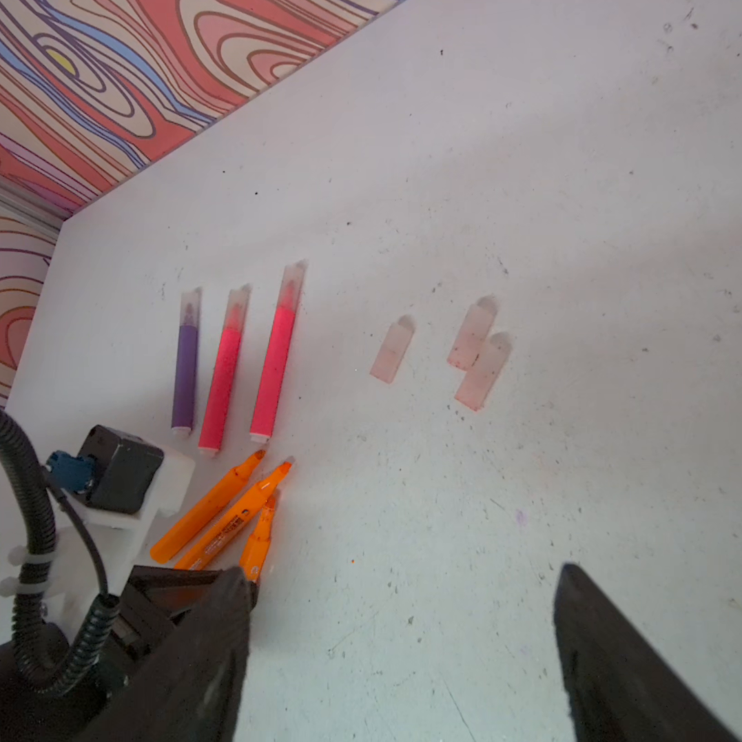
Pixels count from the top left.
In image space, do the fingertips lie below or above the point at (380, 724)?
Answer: Above.
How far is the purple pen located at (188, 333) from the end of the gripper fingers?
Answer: roughly 0.387 m
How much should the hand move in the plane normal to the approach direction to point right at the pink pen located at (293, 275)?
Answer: Left: 0.078 m and down: 0.048 m.
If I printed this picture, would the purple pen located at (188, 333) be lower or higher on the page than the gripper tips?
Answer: Higher.
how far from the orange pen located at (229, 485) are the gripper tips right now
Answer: Approximately 0.273 m.
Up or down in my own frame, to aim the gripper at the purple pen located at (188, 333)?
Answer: Down.
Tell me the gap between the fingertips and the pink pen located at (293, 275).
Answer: Approximately 0.312 m.
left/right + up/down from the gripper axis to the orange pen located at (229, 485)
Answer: Left: 0.115 m and down: 0.158 m.
